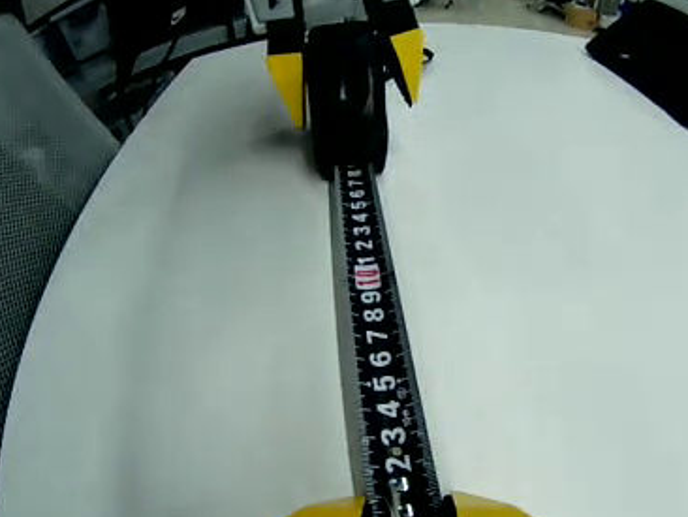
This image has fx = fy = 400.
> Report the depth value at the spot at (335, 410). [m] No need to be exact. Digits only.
0.14
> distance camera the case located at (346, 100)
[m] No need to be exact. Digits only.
0.21
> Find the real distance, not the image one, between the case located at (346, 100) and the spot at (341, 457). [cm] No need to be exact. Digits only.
17
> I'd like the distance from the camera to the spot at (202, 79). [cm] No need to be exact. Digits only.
43
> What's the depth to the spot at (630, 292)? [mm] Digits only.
161
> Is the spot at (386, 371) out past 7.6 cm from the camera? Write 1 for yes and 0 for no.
1
